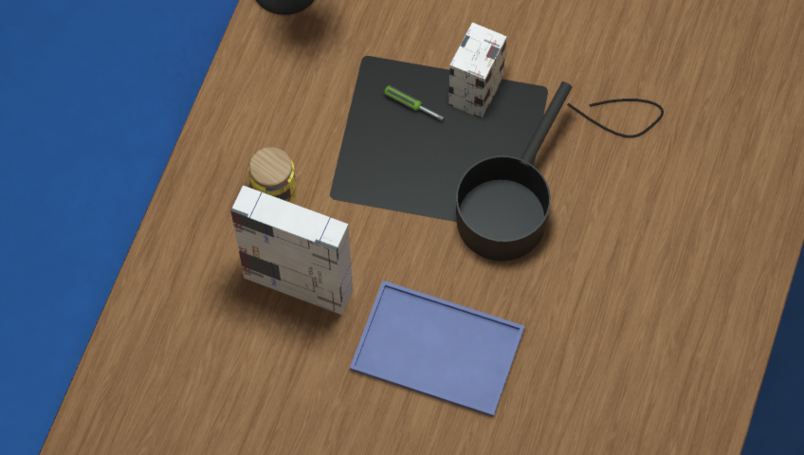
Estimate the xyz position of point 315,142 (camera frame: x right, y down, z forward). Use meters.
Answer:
(-0.162, -0.159, 3.781)

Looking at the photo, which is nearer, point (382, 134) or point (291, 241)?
point (291, 241)

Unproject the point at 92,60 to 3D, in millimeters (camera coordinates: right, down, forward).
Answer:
(-744, -402, 4862)

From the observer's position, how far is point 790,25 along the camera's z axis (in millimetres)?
3877

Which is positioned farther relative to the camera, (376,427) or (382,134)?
(382,134)

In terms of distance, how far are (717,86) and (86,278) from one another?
1.593 m

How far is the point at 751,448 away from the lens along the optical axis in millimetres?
4459

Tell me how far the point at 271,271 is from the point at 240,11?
0.590 meters

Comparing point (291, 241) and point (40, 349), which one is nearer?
point (291, 241)

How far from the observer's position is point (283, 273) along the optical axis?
3568 mm

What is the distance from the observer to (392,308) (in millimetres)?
3642

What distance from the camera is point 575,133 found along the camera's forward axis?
378.6 centimetres

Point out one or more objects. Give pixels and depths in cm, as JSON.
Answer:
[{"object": "jar", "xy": [273, 173], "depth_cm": 362.4}, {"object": "box", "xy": [293, 249], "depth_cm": 344.5}]

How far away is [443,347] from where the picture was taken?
3611 mm

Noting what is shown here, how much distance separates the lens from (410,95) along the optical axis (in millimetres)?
3819

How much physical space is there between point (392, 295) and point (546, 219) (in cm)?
31.0

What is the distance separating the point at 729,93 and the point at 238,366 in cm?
106.1

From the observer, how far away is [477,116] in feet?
12.457
